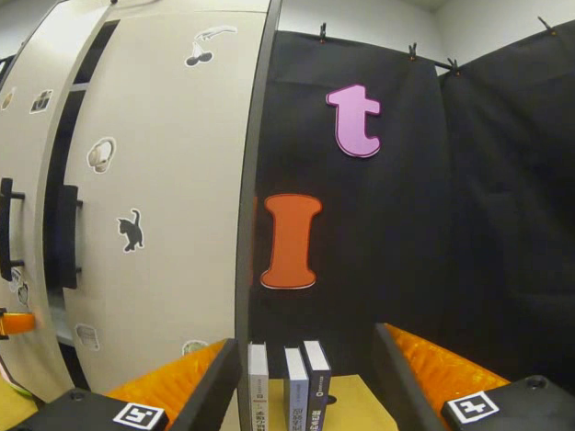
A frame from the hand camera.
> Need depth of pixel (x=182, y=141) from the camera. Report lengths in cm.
approximately 34.1 centimeters
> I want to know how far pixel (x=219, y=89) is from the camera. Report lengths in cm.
approximately 35.2 centimeters
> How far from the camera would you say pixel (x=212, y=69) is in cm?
approximately 35.2 centimeters
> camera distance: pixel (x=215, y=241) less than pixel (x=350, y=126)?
yes
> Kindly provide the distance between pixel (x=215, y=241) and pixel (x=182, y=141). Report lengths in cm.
approximately 14.6 centimeters
